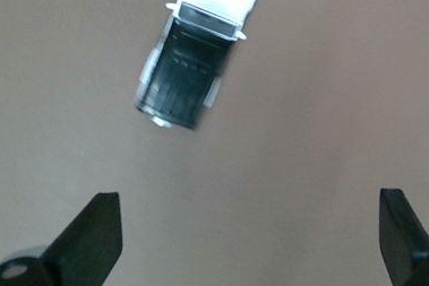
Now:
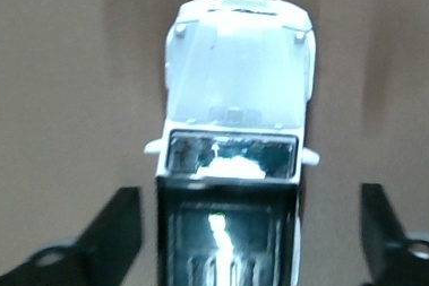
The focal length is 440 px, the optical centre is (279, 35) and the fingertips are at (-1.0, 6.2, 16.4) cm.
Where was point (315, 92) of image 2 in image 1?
[252, 9]
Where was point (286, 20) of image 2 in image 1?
out of view
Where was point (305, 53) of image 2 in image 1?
out of view
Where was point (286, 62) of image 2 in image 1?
out of view
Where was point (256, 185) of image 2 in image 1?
[215, 36]
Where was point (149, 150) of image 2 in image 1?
[168, 7]
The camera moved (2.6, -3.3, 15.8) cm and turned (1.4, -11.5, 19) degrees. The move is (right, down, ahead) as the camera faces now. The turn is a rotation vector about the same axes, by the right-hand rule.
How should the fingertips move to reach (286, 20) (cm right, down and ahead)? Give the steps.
In image 1: out of view, so can't triangulate
Estimated depth: about 14.8 cm
Right of the camera = (x - centre x) * depth / focal length = (286 - 279) * 14.8 / 440 = 0.2 cm
Down from the camera = (y - centre y) * depth / focal length = (20 - 35) * 14.8 / 440 = -0.5 cm
Offset = (right, down, depth) - fingertips = (0.2, -0.5, 14.8) - (-1.0, 6.2, 16.4) = (1.2, -6.7, -1.6) cm
Between the fingers? no
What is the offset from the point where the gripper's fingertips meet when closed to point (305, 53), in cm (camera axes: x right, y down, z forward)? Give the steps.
In image 1: out of view, so can't triangulate
Estimated depth: about 14.7 cm
Right of the camera = (x - centre x) * depth / focal length = (305 - 279) * 14.7 / 440 = 0.9 cm
Down from the camera = (y - centre y) * depth / focal length = (53 - 35) * 14.7 / 440 = 0.6 cm
Offset = (right, down, depth) - fingertips = (0.9, 0.6, 14.7) - (-1.0, 6.2, 16.4) = (1.9, -5.6, -1.7) cm
Between the fingers? no
